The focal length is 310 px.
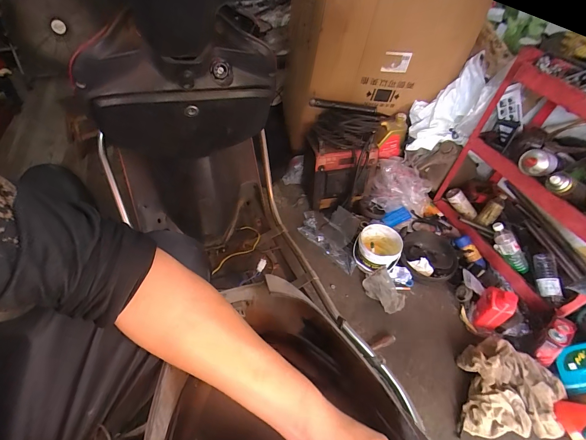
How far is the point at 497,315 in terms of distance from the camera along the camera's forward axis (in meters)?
1.048

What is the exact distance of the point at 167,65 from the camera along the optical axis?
0.550m

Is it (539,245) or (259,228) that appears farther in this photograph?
(539,245)

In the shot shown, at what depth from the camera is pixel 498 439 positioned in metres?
0.905

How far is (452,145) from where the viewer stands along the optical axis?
4.248 feet

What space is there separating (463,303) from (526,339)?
0.229m

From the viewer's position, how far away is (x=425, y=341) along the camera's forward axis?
42.28 inches

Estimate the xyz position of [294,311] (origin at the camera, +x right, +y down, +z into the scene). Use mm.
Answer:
(2, 139, 476)

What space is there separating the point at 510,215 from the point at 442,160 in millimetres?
362

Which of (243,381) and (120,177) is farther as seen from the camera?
(120,177)

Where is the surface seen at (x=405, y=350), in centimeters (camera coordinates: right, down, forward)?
(38.1, 44.1, 105.6)

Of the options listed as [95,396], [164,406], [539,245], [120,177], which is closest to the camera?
[95,396]

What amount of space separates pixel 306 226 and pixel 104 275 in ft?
3.806

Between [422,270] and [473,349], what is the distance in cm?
32.0

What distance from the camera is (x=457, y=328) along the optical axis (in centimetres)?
113.3

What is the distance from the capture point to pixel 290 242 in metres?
0.933

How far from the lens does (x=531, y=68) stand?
924mm

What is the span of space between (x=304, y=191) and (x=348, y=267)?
426 mm

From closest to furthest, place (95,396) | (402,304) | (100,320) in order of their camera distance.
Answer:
(100,320)
(95,396)
(402,304)

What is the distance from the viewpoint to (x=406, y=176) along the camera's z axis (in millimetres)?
1332

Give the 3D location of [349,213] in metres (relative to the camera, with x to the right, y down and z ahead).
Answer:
(0.246, -0.029, 1.368)

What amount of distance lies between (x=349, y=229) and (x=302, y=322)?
0.952 m
